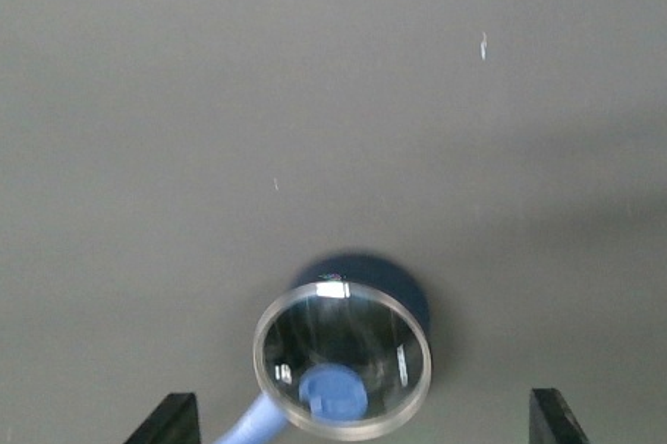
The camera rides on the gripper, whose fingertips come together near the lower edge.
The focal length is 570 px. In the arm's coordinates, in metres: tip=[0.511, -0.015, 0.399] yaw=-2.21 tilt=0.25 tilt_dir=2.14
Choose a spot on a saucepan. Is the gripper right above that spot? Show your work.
Saucepan: pixel (343, 352)
Spot straight below the gripper: (427, 145)
Gap right in the image ≈ -0.077 m
Gap up in the image ≈ -0.182 m
Image right, in the arm's axes = (cos(yaw), sin(yaw)) = (cos(-2.21), sin(-2.21)) = (-0.597, -0.803)
Image up, in the arm's axes = (-sin(yaw), cos(yaw)) = (0.803, -0.597)
Move = gap right · image right + gap up · image up = -0.077 · (-0.597, -0.803) + (-0.182) · (0.803, -0.597) = (-0.100, 0.170) m
Goal = tip + move = (0.511, -0.015) + (-0.100, 0.170) = (0.411, 0.155) m
Distance to move = √((-0.100)² + 0.170²) = 0.197 m
Lined up (within 0.02 m)? 0.197 ≥ 0.02, so no
